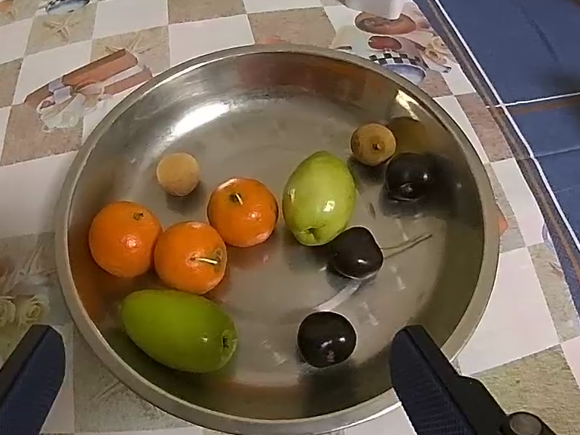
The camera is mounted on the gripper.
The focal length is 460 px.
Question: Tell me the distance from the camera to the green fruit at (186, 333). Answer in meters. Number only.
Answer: 0.201

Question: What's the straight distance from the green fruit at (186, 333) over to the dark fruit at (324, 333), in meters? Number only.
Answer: 0.063

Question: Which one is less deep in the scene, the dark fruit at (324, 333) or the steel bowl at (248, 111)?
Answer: dark fruit

